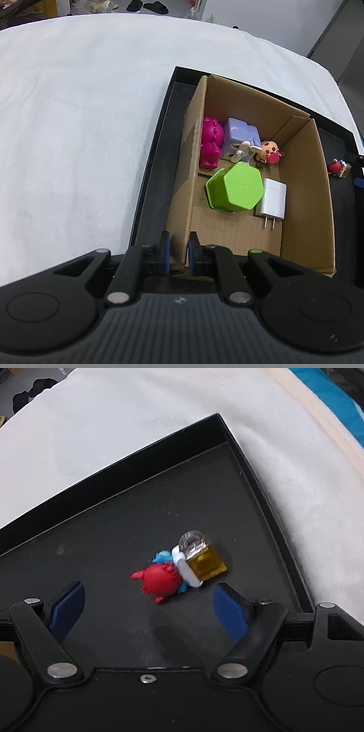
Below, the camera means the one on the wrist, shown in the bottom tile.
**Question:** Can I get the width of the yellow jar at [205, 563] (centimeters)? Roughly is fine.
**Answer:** About 2 cm.

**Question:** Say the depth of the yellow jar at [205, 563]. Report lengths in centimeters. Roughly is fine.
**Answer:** About 18 cm.

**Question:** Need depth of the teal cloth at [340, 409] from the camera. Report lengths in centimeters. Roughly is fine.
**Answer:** About 19 cm.

